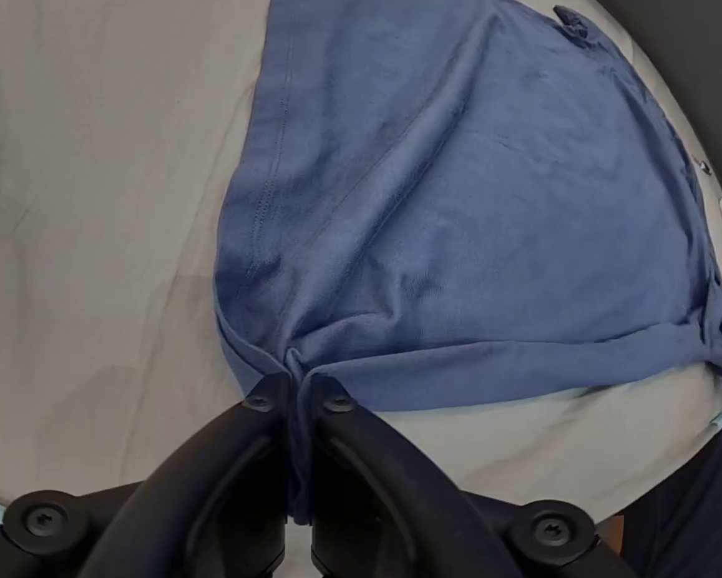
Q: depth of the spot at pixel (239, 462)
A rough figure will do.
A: 69 millimetres
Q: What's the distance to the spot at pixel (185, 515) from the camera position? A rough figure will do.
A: 51 millimetres
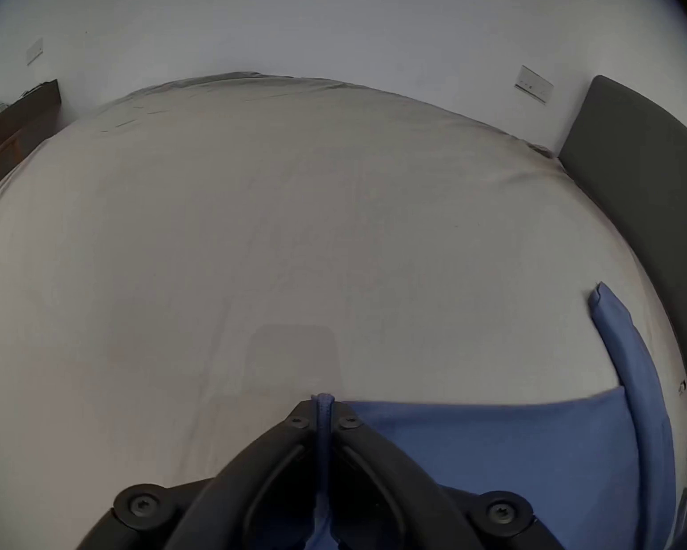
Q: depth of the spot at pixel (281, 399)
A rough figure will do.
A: 115 millimetres
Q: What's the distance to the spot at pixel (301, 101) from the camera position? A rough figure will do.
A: 464 millimetres
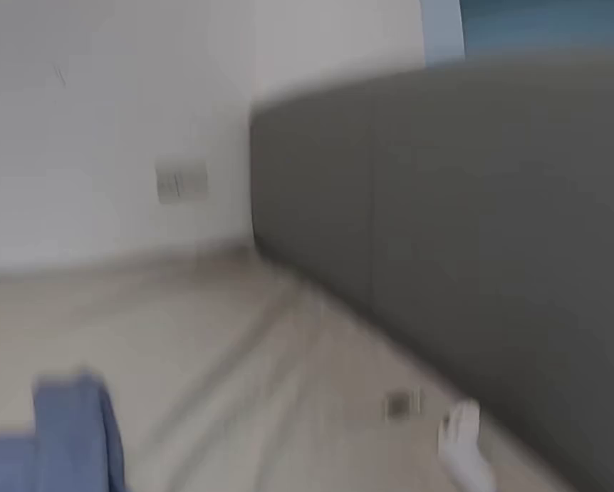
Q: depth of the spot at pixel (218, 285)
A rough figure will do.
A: 1258 millimetres
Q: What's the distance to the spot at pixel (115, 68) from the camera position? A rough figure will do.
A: 1199 millimetres
